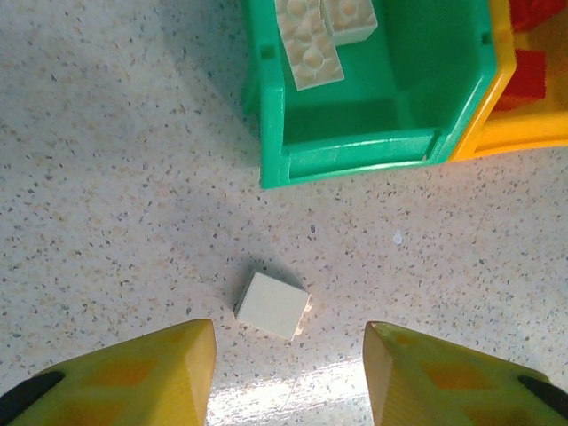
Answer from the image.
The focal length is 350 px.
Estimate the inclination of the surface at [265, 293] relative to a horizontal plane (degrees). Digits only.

1

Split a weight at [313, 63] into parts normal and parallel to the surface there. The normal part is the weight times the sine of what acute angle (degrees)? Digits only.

87

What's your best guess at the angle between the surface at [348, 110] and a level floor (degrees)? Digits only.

1

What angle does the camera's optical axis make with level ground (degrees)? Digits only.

78

